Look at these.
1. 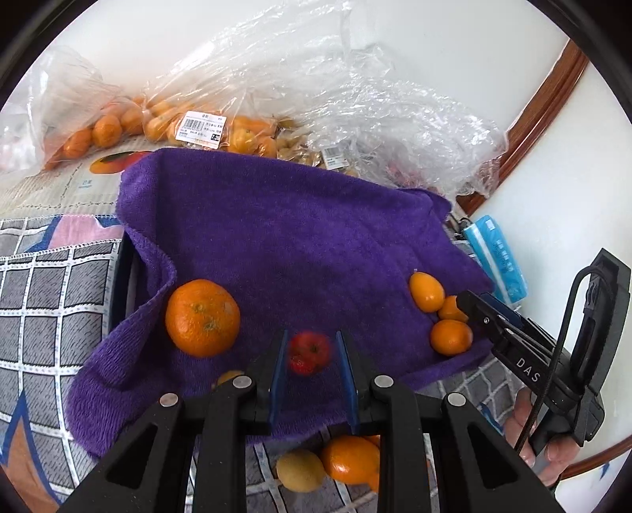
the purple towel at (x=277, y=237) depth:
19.4 centimetres
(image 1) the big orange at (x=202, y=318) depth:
10.7 centimetres
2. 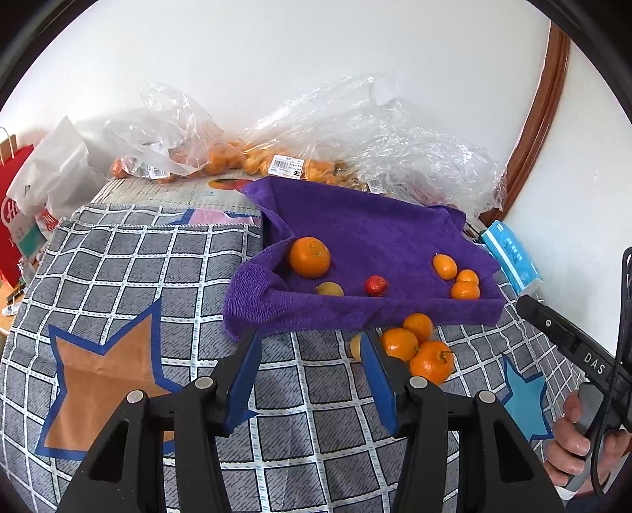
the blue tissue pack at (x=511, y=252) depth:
35.3 centimetres
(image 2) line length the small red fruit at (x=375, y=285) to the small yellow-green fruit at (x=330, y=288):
5.2 centimetres
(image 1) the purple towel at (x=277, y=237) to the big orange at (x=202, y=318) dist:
10.4 centimetres
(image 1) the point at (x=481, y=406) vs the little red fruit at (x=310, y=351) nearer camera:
the little red fruit at (x=310, y=351)
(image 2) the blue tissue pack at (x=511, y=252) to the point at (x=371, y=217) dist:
30.1 centimetres
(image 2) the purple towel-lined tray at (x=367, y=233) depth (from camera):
32.9 centimetres
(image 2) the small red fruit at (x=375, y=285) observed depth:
23.6 centimetres
